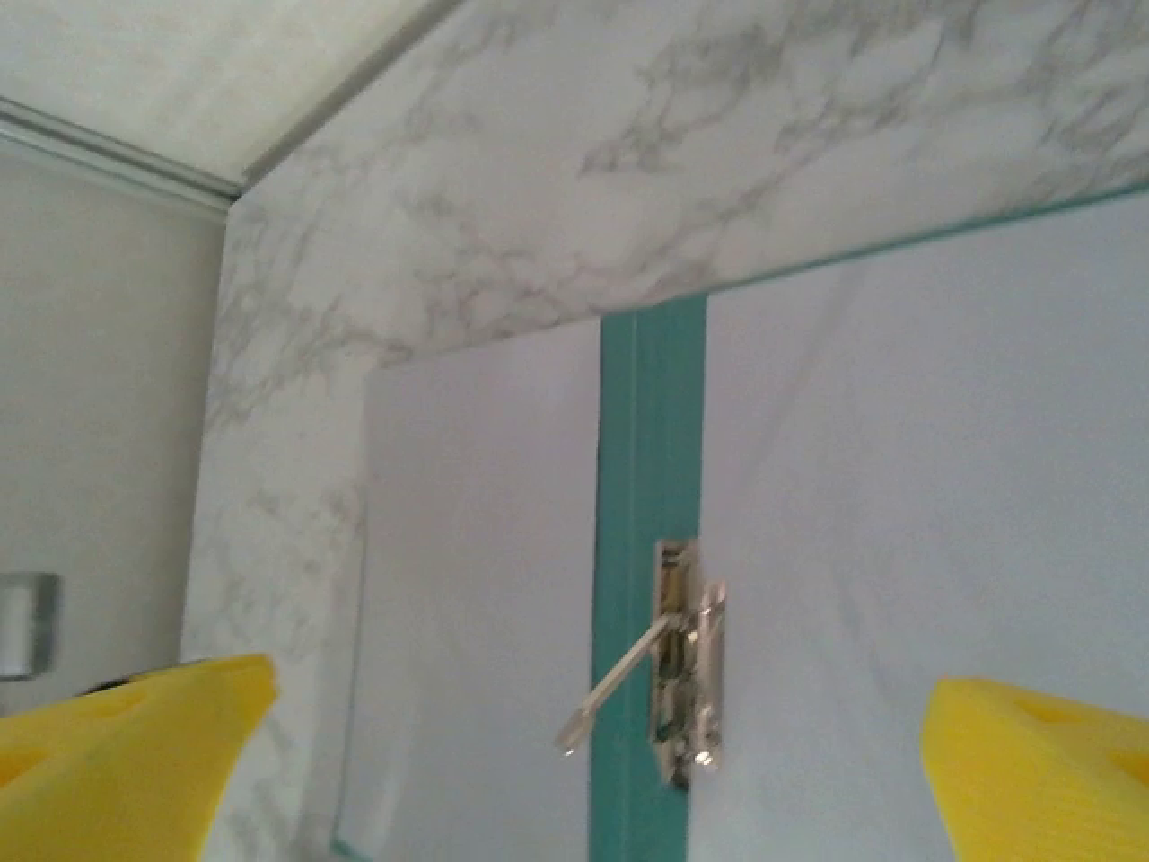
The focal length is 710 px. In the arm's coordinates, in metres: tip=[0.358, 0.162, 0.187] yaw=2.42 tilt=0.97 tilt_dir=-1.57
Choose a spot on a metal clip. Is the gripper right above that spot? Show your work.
Metal clip: pixel (688, 665)
Where the gripper would land: (978, 653)
Gap right in the image: about -0.106 m
Gap up in the image: about -0.008 m
Image right, in the arm's axes = (cos(yaw), sin(yaw)) = (cos(2.42), sin(2.42)) = (-0.751, 0.661)
Image up, in the arm's axes = (-sin(yaw), cos(yaw)) = (-0.661, -0.751)
Move = gap right * image right + gap up * image up = -0.106 * (-0.751, 0.661) + (-0.008) * (-0.661, -0.751) = (0.085, -0.064) m
Goal = tip + move = (0.358, 0.162) + (0.085, -0.064) = (0.443, 0.098) m
Length of the move = sqrt(0.085^2 + (-0.064)^2) = 0.106 m
Lined up (within 0.02 m)? 0.106 >= 0.02, so no
